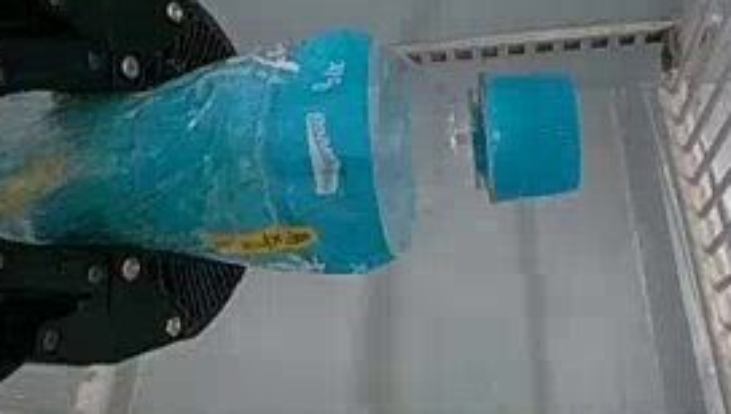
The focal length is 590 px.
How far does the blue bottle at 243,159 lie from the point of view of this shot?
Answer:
roughly 12.2 cm
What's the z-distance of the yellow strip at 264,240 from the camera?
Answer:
roughly 12.8 cm
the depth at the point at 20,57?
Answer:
roughly 11.6 cm
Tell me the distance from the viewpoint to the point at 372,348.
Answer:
roughly 29.6 cm
